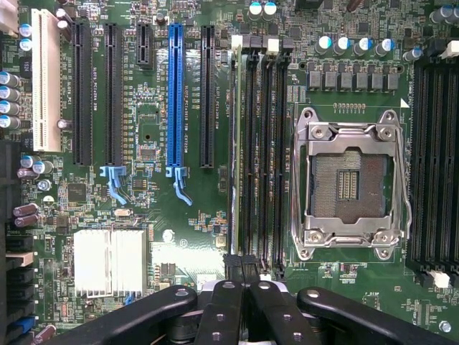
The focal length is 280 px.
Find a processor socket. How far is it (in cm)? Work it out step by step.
Location: (349, 195)
Opposite edges: (351, 123), (351, 246)
Apparent span = 246 - 123 = 123 px
Physical span: about 8.3 cm
Depth = focal length * physical span / apparent span = 280 * 8.3 / 123 = 18.9 cm
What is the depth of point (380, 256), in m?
0.195
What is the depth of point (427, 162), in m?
0.192
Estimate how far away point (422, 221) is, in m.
0.193
